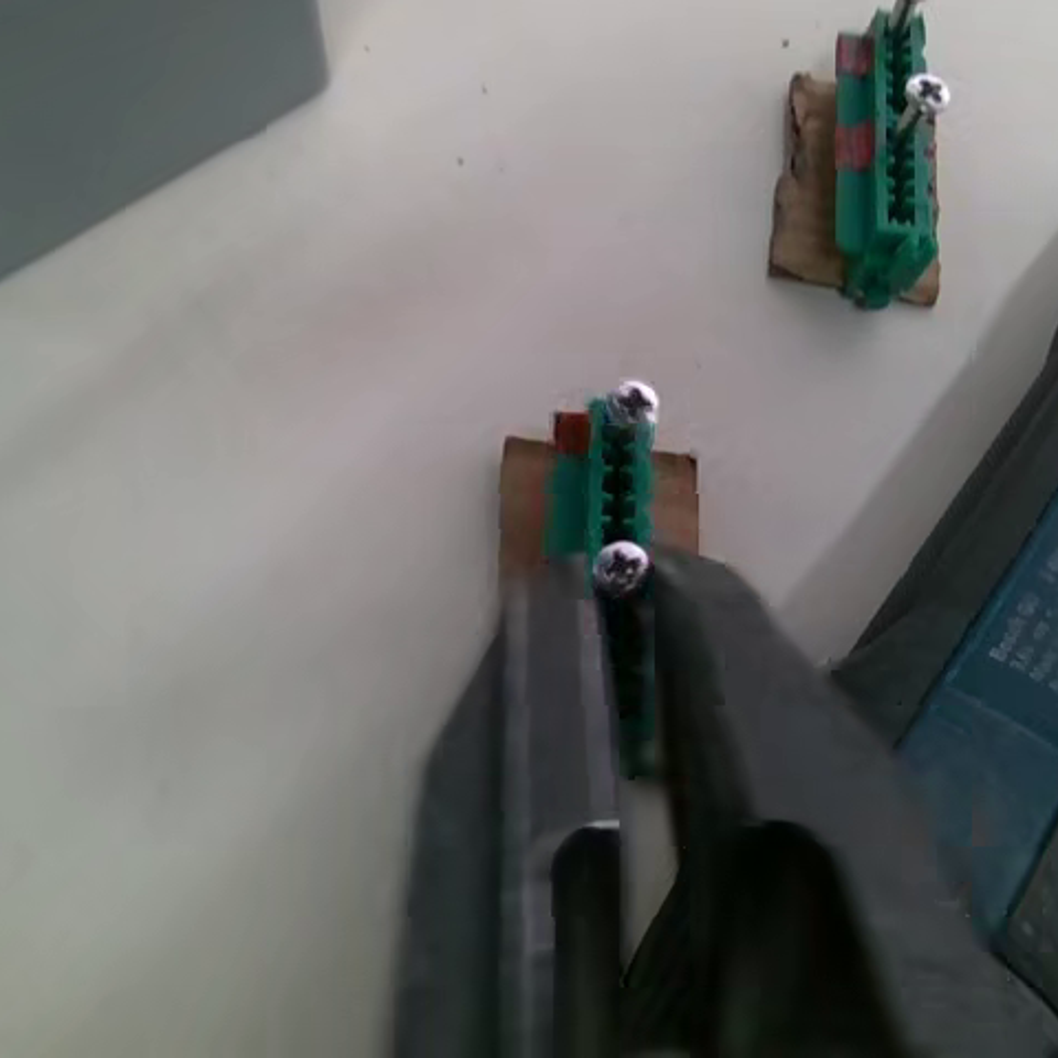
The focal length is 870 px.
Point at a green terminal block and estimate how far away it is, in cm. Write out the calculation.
Location: (884, 225)
Edge pixels: (836, 159), (933, 159)
Apparent span = 933 - 836 = 97 px
True span ≈ 1.4 cm
Depth = focal length * true span / apparent span = 870 * 1.4 / 97 = 12.6 cm
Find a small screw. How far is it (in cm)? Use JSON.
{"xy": [620, 567], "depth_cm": 9.7}
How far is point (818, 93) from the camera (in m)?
0.144
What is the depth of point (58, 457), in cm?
12.4
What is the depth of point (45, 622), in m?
0.116
